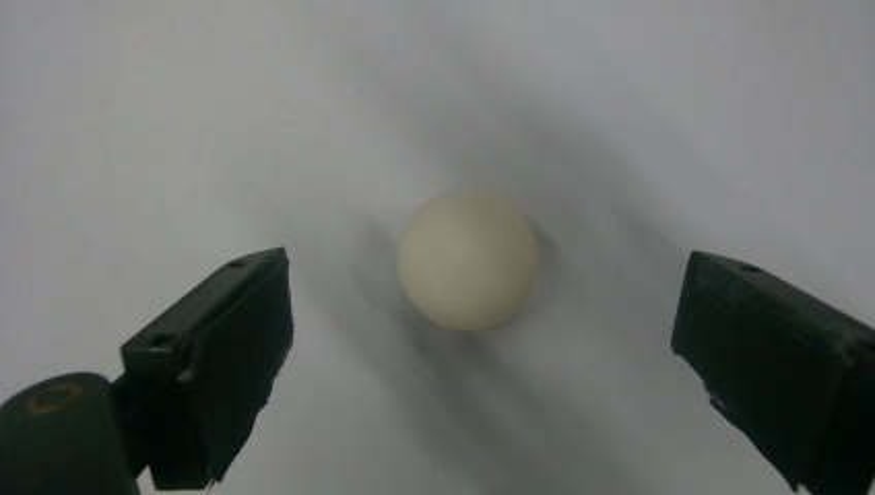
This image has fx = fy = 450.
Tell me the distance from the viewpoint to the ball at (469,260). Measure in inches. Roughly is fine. 5 in
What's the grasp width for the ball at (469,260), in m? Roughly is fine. 0.04 m
